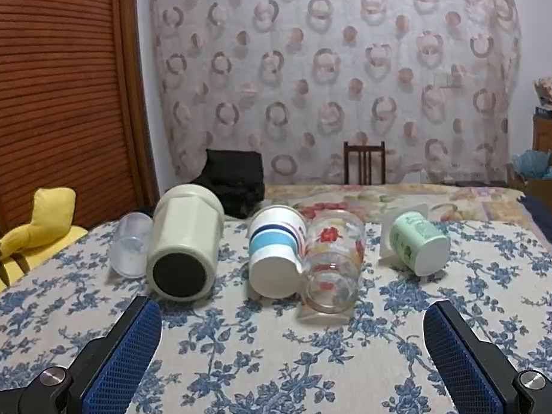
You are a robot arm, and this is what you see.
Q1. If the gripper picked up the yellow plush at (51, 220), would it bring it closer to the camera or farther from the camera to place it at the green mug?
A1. closer

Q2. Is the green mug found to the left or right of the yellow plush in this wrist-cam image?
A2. right

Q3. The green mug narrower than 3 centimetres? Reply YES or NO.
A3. NO

